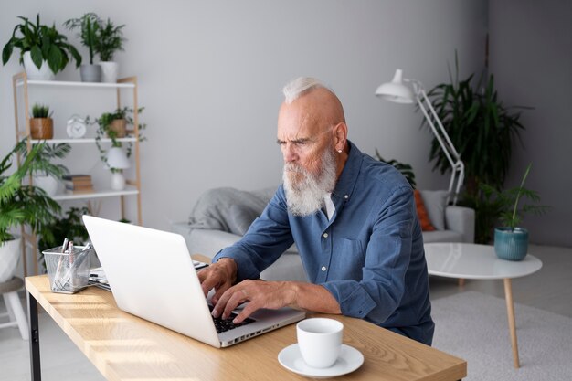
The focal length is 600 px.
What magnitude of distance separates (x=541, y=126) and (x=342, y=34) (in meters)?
2.20

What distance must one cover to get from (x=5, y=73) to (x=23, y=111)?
0.84 ft

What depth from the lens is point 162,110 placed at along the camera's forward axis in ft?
14.8

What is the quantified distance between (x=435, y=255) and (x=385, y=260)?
217 centimetres

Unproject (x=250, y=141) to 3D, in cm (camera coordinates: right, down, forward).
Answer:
(-29, -41, 497)

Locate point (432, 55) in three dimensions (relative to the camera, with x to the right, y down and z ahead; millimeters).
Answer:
(1498, -1382, 6176)

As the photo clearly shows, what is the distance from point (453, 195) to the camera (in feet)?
19.2

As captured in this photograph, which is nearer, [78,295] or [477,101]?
[78,295]

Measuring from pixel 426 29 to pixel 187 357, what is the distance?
5.55m

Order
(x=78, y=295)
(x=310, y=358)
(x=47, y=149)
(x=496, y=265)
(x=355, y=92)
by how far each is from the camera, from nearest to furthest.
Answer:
(x=310, y=358), (x=78, y=295), (x=496, y=265), (x=47, y=149), (x=355, y=92)

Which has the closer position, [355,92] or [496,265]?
[496,265]

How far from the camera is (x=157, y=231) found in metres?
1.16

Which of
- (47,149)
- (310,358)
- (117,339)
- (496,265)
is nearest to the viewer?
(310,358)

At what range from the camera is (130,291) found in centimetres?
137

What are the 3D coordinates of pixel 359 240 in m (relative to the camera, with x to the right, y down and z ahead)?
(0.20, 0.13, 1.62)

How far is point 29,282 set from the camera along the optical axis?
1.74m

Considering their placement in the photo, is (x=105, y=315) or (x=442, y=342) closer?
(x=105, y=315)

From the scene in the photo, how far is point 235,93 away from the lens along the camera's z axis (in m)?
4.84

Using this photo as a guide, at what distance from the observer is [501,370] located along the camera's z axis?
2893mm

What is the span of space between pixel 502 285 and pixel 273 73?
2.44 meters

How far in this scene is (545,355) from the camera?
3.06m

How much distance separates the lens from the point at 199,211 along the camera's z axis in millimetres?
3922

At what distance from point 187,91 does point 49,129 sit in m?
1.16
